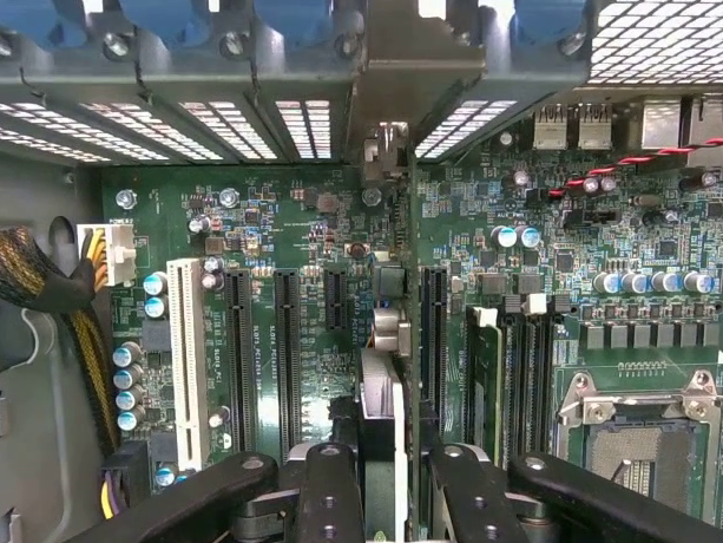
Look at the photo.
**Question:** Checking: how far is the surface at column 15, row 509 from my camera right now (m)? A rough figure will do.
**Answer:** The surface at column 15, row 509 sits about 0.14 m away.

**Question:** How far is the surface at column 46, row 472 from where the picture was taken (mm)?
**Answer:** 160 mm, roughly.

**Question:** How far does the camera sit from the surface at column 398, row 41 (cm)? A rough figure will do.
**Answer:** The camera is 8 cm from the surface at column 398, row 41.

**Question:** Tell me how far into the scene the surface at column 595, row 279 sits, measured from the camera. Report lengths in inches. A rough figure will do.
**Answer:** Depth: 8 in.

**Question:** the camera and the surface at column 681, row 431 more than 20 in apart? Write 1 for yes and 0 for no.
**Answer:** 0

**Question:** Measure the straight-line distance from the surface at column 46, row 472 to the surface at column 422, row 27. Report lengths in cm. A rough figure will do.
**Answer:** roughly 18 cm

